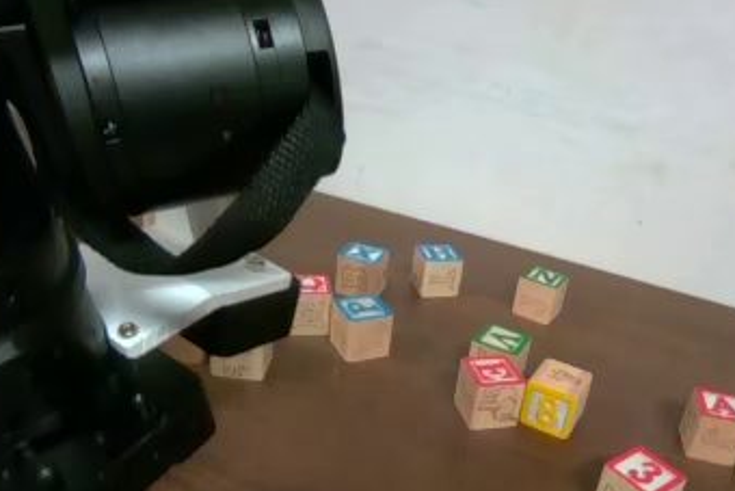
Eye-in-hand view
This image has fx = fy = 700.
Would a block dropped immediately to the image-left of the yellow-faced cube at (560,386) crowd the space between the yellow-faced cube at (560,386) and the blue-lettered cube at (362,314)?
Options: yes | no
yes
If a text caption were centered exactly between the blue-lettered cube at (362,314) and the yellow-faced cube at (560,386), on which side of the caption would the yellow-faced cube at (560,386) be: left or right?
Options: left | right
right
